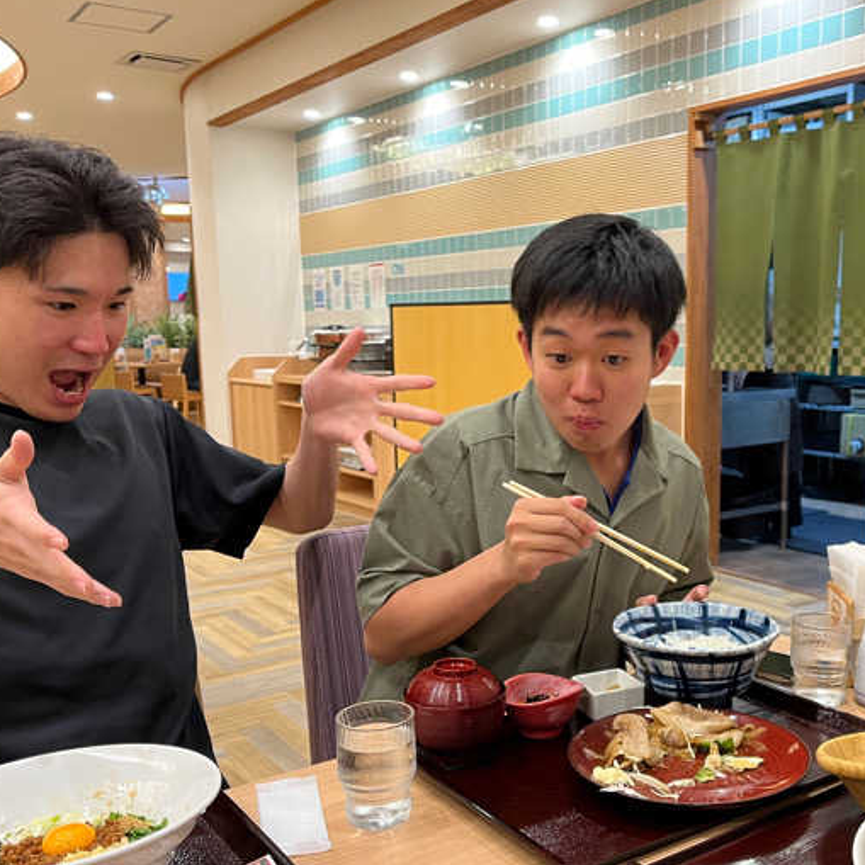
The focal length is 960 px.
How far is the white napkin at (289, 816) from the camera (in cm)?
109.1
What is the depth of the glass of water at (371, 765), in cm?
106.7
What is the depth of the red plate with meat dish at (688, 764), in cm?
115.3
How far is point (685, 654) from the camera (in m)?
1.375
